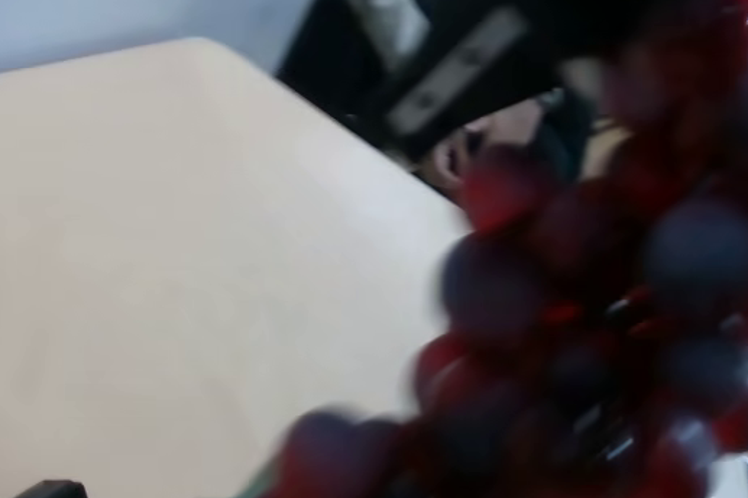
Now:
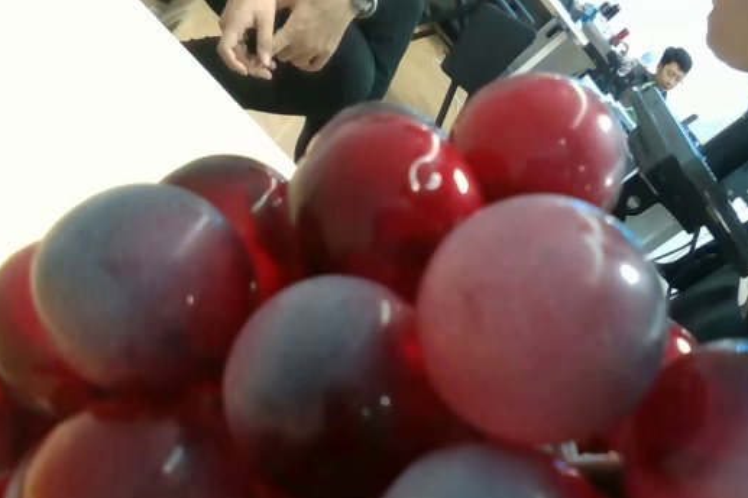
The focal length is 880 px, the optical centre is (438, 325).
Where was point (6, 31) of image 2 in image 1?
[260, 174]
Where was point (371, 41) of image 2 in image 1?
[555, 128]
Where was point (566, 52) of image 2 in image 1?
out of view
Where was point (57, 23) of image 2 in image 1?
[295, 162]
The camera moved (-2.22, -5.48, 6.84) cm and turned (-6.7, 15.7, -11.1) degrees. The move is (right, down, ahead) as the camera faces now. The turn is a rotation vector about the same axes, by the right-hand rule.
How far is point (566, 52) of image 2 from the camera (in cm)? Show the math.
Match in image 1: out of view, so can't triangulate
Depth ~ 472.3 cm
